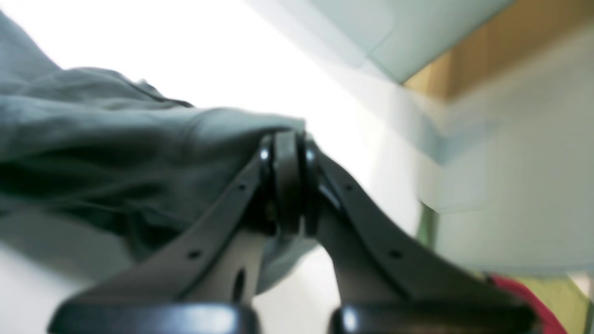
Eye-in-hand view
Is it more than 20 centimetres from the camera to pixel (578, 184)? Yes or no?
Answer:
yes
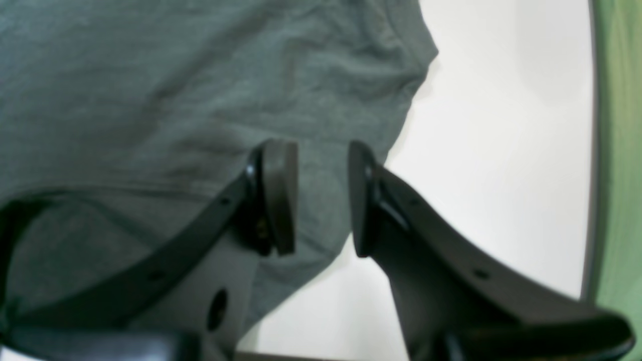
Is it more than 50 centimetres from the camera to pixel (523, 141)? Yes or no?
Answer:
no
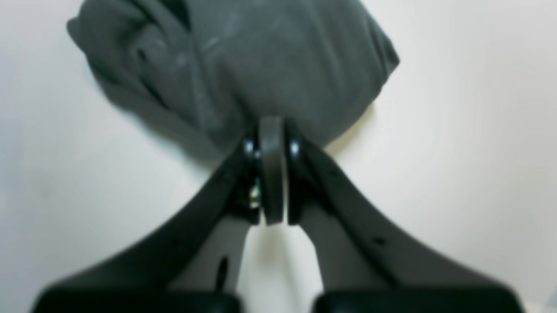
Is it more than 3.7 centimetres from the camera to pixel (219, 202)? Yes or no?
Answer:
yes
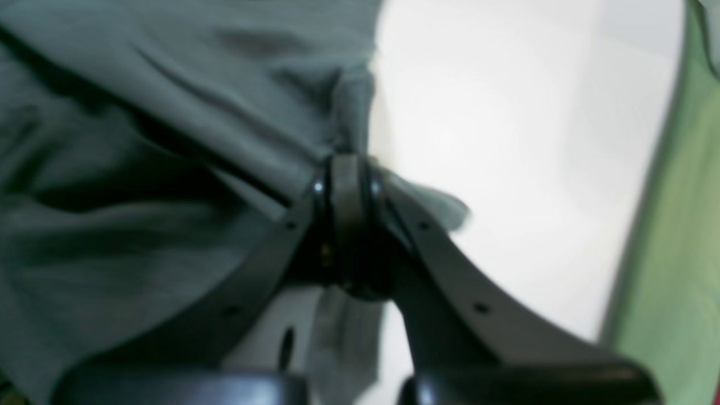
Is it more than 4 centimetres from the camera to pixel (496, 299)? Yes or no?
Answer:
yes
